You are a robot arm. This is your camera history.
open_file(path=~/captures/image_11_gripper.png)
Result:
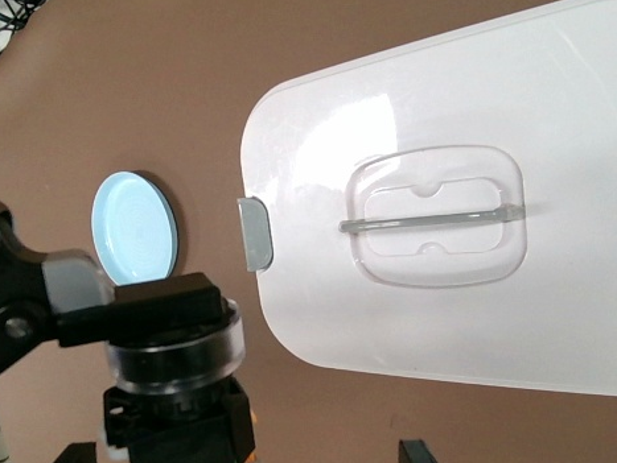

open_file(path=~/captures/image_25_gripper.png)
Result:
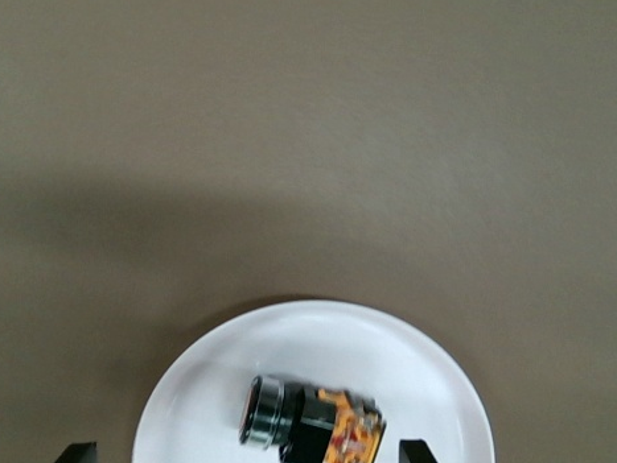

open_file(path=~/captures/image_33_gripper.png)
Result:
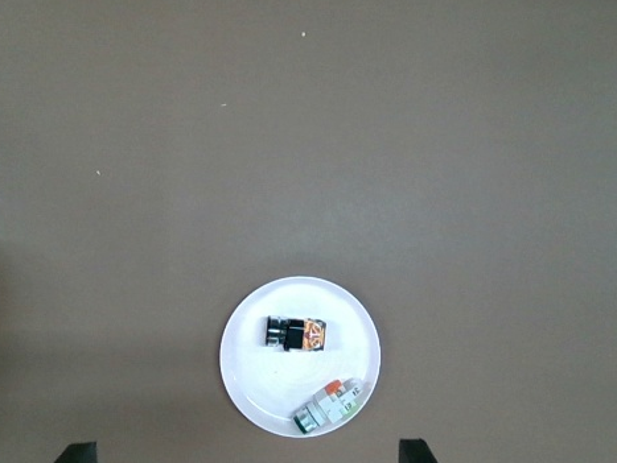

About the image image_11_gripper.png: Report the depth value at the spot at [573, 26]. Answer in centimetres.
30.1 centimeters
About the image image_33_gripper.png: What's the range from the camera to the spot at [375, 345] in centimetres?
59.0 centimeters
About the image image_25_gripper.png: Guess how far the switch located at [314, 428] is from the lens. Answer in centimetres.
23.5 centimeters
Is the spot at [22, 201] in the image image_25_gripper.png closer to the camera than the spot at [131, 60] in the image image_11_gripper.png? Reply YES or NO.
YES
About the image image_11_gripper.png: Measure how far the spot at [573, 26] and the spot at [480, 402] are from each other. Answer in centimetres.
36.0 centimeters
